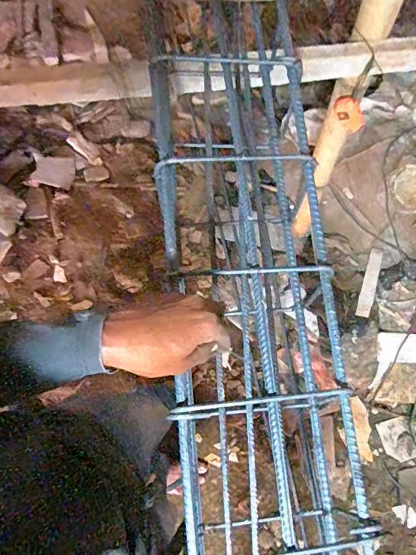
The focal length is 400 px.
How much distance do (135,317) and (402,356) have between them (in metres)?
1.174

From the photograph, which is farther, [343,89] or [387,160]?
[387,160]

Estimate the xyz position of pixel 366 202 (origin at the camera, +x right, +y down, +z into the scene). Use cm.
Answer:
(57.1, -26.1, 143.0)

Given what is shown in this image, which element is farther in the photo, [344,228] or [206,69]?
[344,228]

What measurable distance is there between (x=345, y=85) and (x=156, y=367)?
816 millimetres

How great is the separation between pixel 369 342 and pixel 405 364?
0.145m

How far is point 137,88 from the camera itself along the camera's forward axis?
32.33 inches

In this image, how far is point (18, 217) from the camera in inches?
62.21

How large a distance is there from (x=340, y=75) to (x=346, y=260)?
2.342 feet

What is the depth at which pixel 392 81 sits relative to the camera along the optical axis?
162.7 centimetres

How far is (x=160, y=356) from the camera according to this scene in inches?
14.35

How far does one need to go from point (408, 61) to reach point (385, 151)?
0.686m

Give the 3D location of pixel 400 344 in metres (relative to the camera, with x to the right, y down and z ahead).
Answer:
(0.651, 0.227, 1.278)

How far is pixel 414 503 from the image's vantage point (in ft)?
3.812

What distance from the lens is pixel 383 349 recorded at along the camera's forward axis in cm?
128.2

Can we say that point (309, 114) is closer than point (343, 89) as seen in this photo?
No

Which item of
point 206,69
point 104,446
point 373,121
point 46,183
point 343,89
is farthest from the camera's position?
point 46,183

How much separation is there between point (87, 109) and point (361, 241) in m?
1.200

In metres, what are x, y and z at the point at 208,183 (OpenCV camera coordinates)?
(0.005, -0.142, 0.659)

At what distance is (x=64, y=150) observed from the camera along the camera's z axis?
5.682 ft

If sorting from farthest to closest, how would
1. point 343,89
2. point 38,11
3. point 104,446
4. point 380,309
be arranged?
point 38,11 > point 380,309 > point 343,89 > point 104,446

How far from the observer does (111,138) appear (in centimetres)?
176.5

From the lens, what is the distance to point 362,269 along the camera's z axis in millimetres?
1382
